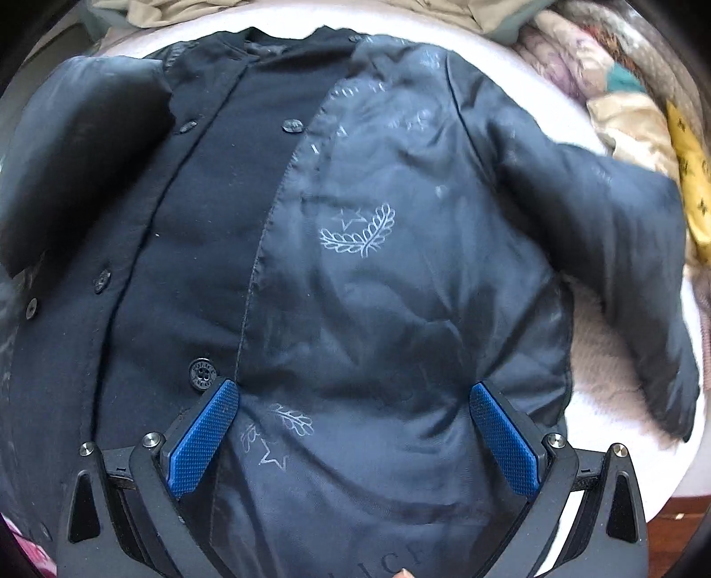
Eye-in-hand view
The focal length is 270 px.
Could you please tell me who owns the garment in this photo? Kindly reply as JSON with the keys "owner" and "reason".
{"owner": null, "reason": "The photo can't show who owns the garment."}
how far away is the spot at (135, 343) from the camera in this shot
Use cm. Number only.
9.0
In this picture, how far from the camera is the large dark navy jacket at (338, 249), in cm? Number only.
10.9
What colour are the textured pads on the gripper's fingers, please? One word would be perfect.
Blue
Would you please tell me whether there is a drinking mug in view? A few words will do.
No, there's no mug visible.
